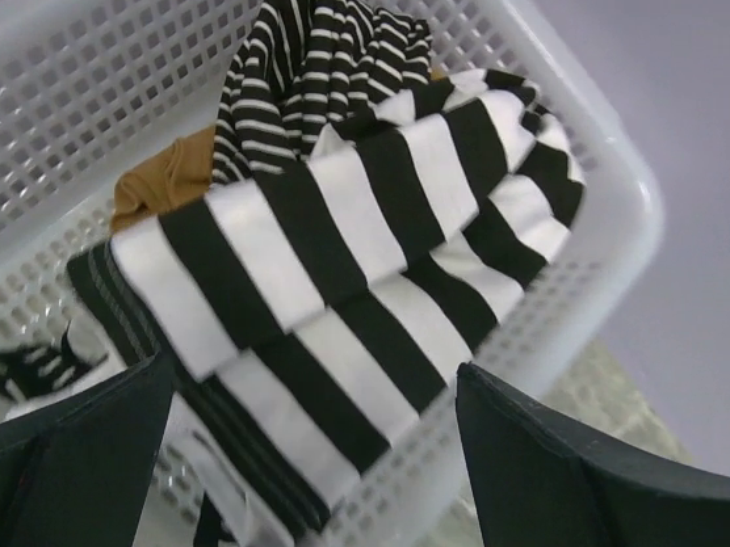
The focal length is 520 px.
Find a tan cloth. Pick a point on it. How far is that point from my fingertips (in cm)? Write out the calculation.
Where the fingertips would meet: at (312, 372), depth ≈ 14.9 cm
Tan cloth: at (172, 177), depth ≈ 27.1 cm
Ahead = object depth − fingertip depth = 27.1 − 14.9 = 12.2 cm
Right of the fingertips ≈ -7.9 cm
Down from the fingertips ≈ -8.9 cm
Distance = √(ahead² + right² + down²) = √(12.2² + (-7.9)² + (-8.9)²) = 17.0 cm
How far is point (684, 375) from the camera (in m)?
0.345
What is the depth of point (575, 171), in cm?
24.5
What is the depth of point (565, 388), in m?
0.366
